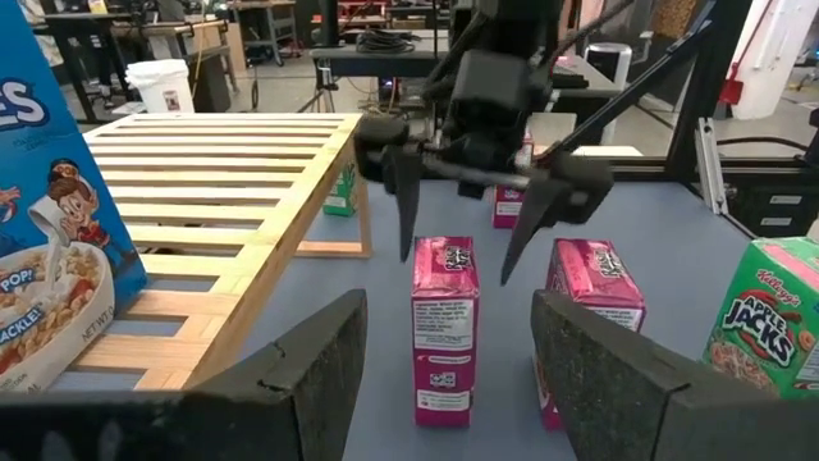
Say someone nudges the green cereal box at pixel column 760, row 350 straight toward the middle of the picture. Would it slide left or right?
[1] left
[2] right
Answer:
[1] left
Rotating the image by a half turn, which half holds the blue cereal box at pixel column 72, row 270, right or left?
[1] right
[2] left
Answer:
[1] right
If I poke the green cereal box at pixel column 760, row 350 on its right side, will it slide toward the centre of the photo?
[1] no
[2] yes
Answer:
[2] yes
